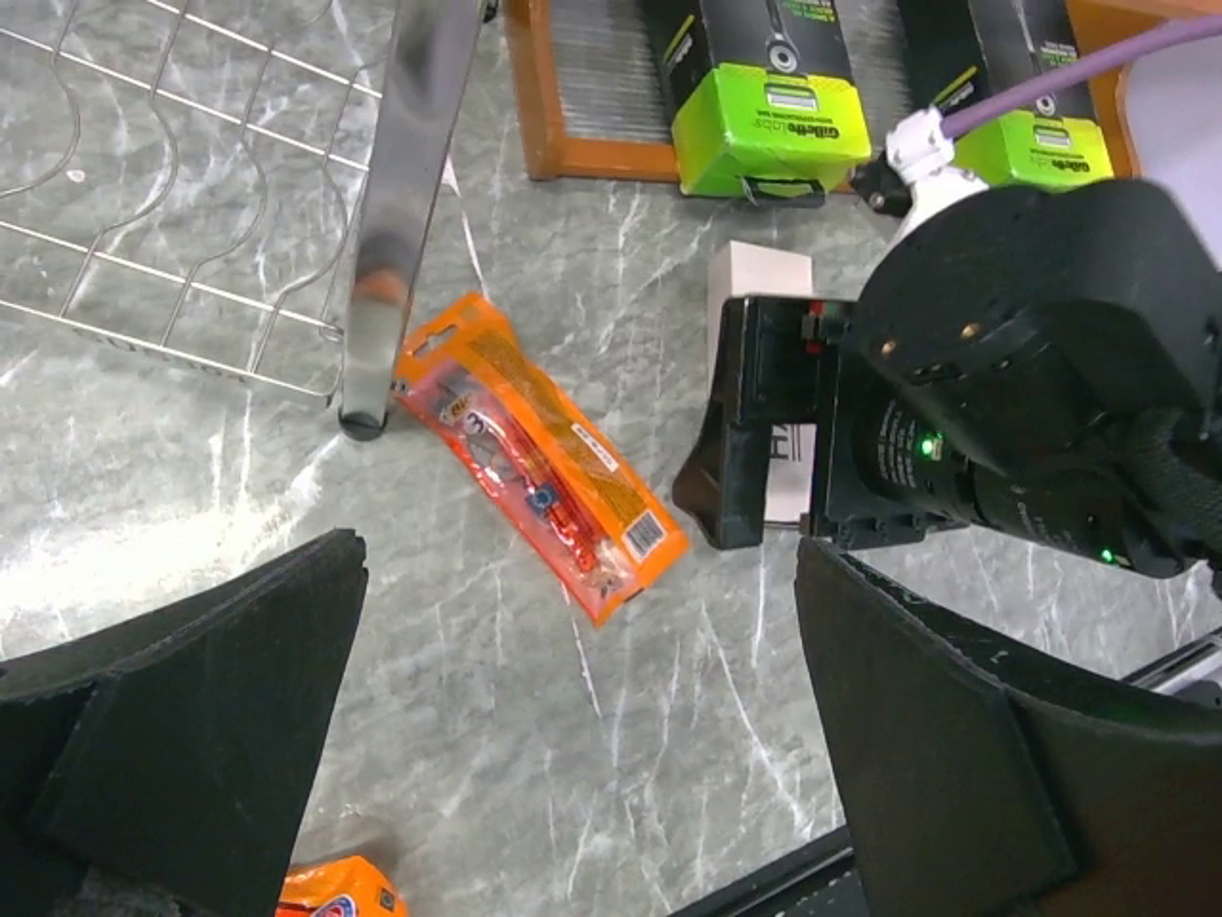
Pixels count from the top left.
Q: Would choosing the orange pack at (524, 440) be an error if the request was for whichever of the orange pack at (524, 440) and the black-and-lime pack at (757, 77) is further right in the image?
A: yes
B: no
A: A
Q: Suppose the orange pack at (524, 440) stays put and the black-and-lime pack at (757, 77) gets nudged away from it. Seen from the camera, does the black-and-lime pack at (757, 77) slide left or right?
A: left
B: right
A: B
